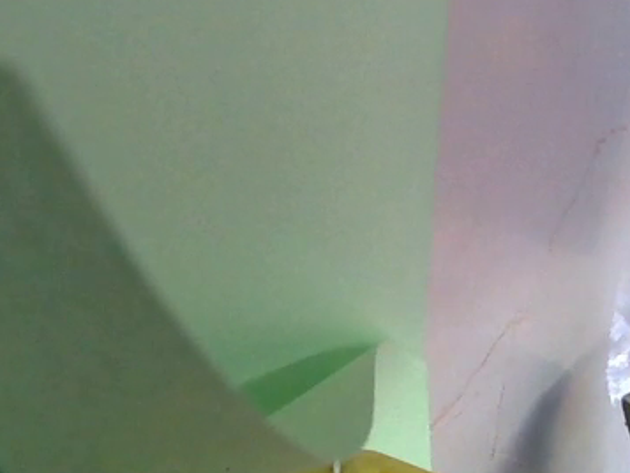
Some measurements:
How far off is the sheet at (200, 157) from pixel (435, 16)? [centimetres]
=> 4.4
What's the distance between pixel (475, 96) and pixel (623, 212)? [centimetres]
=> 11.7
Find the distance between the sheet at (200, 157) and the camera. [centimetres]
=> 6.5
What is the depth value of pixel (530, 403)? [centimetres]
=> 18.0
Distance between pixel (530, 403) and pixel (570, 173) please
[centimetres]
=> 6.2
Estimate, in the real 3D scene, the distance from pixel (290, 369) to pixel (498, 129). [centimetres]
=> 5.8
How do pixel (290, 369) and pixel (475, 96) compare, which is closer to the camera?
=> pixel (290, 369)
